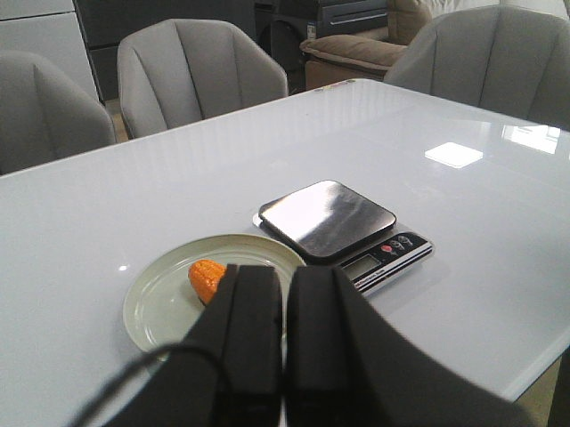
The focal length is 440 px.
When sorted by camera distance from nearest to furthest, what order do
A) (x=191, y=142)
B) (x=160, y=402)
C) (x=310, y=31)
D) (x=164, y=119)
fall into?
(x=160, y=402)
(x=191, y=142)
(x=164, y=119)
(x=310, y=31)

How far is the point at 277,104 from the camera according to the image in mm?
1056

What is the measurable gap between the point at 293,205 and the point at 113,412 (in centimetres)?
31.3

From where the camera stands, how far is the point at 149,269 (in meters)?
0.500

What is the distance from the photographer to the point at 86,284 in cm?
52.5

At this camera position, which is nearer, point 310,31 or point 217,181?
point 217,181

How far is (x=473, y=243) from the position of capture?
559 millimetres

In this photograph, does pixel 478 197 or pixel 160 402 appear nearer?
pixel 160 402

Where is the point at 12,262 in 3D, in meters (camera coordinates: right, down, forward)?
(-0.356, 0.090, 0.573)

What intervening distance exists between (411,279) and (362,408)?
0.461 meters

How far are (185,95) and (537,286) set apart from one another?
1.026 m

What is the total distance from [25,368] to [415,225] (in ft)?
1.568

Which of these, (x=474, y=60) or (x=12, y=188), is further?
(x=474, y=60)

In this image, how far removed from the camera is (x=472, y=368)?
1.318 feet

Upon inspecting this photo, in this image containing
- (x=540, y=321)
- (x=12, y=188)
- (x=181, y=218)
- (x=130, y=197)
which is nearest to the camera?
(x=540, y=321)

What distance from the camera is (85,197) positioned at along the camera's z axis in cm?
70.9

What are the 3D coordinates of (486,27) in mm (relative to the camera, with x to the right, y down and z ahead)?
(501, -416, 1099)

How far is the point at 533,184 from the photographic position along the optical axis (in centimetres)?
67.3

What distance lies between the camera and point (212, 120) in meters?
0.984

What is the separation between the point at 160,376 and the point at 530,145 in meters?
0.864

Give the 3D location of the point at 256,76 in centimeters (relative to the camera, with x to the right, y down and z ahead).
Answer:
(-8.6, -34.2, 127.0)

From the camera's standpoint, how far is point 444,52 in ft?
3.785

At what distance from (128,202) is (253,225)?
21.8 centimetres
